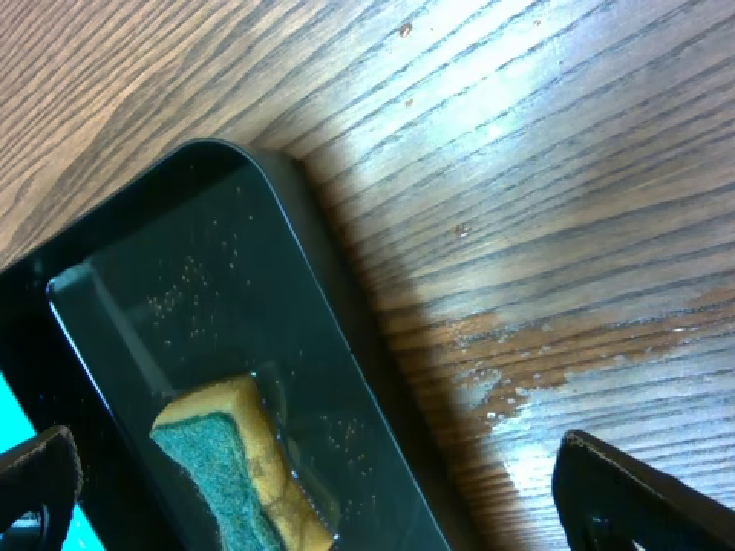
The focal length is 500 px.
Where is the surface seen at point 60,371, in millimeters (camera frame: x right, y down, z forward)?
(-162, 51, 246)

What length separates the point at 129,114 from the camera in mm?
208

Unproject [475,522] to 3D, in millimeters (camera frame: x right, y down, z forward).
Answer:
(45, 105, 216)

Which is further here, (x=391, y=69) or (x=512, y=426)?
(x=512, y=426)

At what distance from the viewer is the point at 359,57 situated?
0.563ft

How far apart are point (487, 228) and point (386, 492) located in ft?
0.412

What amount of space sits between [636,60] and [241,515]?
22.5cm

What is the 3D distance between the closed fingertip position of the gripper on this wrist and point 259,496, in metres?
0.145

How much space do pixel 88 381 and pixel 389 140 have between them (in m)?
0.209

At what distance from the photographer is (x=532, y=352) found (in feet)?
0.609

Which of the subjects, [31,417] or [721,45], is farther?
[31,417]

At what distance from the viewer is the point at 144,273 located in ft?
0.744

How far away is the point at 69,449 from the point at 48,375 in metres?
0.188

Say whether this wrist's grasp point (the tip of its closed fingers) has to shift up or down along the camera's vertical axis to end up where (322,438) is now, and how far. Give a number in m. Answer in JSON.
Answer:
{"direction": "down", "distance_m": 0.039}

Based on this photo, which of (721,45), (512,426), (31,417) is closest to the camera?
(721,45)

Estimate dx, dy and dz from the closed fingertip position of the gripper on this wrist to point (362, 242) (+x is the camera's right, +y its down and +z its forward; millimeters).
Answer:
(8, -47, 98)

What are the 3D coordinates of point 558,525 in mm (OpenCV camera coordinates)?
(75, 99, 204)

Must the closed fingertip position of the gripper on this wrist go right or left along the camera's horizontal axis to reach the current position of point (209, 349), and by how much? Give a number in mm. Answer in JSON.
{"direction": "left", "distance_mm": 65}

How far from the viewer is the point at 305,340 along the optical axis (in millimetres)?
210

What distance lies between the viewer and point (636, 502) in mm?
75

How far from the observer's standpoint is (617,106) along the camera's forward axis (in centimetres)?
15.4

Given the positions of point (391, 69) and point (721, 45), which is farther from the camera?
point (391, 69)

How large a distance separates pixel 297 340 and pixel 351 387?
30 millimetres

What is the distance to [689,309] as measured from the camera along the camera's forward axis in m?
0.166

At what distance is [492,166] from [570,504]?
0.109 meters

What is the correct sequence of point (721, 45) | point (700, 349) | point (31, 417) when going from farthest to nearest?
point (31, 417) > point (700, 349) > point (721, 45)

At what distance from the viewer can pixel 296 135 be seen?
0.188 meters
